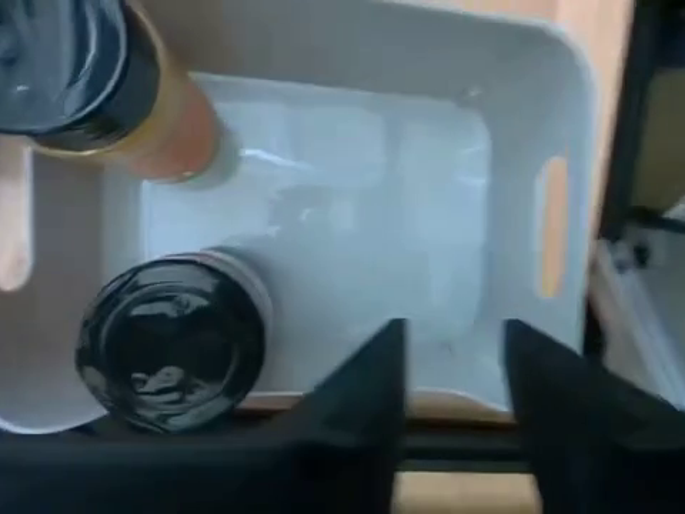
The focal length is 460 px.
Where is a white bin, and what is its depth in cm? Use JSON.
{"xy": [423, 104], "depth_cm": 22.9}
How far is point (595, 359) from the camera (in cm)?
24.7
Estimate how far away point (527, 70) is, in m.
0.18
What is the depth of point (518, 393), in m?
0.09
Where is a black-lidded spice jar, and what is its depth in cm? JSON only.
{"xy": [67, 77], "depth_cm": 10.0}
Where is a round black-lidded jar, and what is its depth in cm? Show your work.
Position in the image: (174, 323)
Edges: (140, 266), (215, 417)
Span in pixels = sqrt((215 - 140)**2 + (417 - 266)**2) = 169 px
Actual span ~ 4.7 cm
Distance = focal length * actual span / span in pixels = 460 * 4.7 / 169 = 12.8 cm
